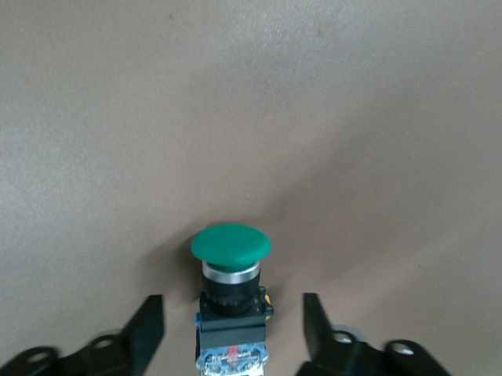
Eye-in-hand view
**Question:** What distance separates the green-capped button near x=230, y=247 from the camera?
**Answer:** From where the picture was taken, the green-capped button near x=230, y=247 is about 14 centimeters away.

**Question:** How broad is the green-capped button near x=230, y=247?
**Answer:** For the green-capped button near x=230, y=247, the width is 4 centimeters.

